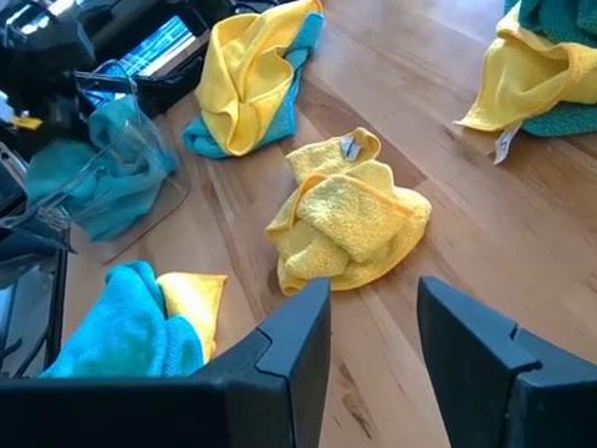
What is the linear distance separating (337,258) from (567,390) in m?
0.247

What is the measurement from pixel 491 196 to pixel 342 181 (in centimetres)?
11.1

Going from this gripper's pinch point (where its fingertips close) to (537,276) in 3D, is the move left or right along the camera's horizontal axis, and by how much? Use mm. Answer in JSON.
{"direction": "right", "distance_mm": 125}

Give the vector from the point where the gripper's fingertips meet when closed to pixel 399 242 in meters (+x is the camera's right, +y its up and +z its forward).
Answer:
(0.051, 0.006, 0.178)

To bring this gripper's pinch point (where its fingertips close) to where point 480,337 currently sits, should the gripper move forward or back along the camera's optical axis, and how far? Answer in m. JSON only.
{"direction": "back", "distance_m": 0.040}

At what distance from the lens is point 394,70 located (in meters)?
0.422

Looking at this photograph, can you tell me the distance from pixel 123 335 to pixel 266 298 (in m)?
0.111

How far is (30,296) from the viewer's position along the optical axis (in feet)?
7.831

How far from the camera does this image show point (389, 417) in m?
0.238

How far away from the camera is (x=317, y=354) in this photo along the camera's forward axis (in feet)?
0.258

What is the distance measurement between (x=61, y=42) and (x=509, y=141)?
1.482ft

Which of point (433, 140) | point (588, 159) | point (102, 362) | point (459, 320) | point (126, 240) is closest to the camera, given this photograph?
point (459, 320)

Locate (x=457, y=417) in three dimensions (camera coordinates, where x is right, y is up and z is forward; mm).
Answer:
(32, -38, 77)

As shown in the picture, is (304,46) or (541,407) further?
(304,46)

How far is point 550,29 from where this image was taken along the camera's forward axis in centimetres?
27.4

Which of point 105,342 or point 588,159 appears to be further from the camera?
point 105,342

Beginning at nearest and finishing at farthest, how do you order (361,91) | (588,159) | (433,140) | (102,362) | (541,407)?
1. (541,407)
2. (588,159)
3. (102,362)
4. (433,140)
5. (361,91)

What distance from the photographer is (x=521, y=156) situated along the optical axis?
285mm

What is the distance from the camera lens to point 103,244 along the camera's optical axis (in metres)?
0.535

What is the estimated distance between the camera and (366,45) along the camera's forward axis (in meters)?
0.478

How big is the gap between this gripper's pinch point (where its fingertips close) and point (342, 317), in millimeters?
193

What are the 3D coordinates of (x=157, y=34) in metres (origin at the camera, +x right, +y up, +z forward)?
(-0.313, 0.425, 0.938)

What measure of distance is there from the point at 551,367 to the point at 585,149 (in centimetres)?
27.1

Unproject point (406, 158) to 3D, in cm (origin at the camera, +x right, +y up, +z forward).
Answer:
(9.5, 5.7, 34.6)

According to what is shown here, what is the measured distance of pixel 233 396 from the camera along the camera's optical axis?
1.42 inches

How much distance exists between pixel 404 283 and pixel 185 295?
19.0 cm

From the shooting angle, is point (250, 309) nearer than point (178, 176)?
Yes
